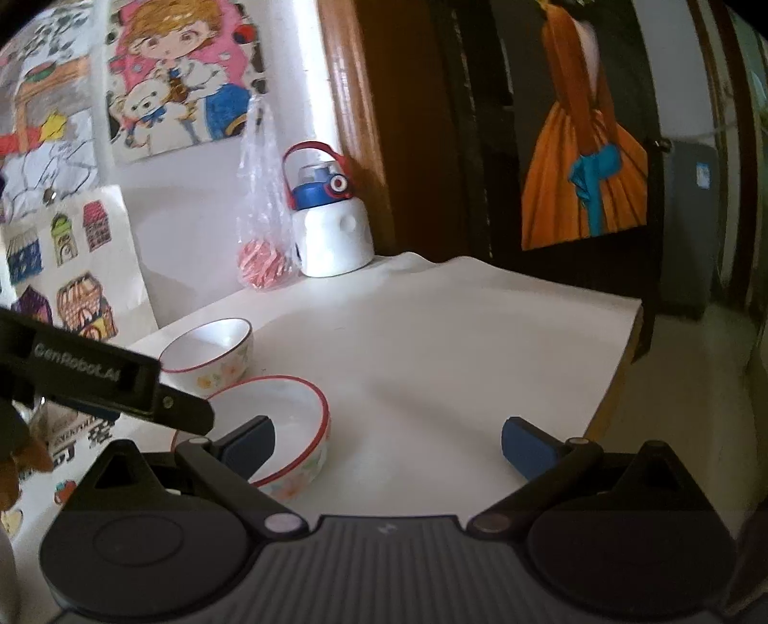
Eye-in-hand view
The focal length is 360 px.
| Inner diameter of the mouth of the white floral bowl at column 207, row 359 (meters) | 0.09 |
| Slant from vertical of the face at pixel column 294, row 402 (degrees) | 17 |
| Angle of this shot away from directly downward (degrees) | 66 |
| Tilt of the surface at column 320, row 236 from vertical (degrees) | 2 |
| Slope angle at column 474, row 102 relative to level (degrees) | 89 |
